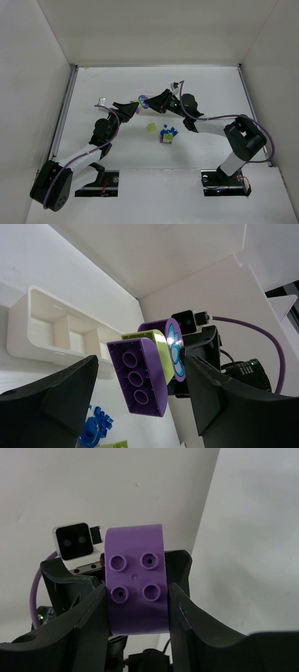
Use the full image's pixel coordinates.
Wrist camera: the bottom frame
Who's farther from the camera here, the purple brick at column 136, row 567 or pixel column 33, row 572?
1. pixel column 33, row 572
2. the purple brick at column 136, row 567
1
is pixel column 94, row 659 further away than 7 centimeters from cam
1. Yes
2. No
1
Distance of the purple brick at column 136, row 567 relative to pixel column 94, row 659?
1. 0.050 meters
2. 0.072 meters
1
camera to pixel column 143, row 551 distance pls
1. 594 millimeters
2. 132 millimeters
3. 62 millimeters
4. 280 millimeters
2
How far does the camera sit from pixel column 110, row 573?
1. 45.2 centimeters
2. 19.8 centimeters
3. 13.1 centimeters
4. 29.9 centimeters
3
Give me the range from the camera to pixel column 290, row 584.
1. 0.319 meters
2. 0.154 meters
1
